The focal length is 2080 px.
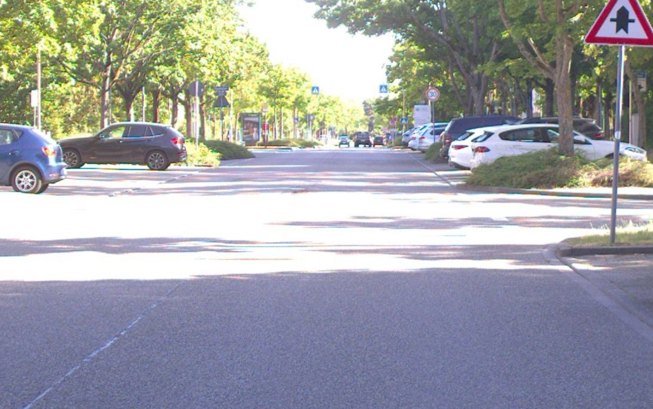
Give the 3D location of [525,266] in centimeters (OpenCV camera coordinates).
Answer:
(211, 66, 2203)

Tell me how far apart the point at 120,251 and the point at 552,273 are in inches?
224

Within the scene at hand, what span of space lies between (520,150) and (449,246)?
25468 millimetres

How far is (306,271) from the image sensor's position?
2122 cm

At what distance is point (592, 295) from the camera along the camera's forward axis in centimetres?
1856

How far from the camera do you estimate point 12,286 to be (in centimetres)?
1927

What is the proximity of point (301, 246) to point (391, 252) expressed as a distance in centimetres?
175

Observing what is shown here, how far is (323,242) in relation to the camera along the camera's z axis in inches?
1017

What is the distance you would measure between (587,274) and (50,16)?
41906mm

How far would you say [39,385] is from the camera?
12.0 meters

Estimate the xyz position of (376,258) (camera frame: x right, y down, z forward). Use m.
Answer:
(0.56, 0.60, 23.02)

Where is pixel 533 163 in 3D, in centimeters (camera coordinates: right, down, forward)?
(470, -92, 4707)

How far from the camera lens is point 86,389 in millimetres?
11767

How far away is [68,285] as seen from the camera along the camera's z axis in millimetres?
19331

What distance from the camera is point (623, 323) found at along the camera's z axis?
16107 mm

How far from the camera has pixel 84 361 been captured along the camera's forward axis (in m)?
13.1
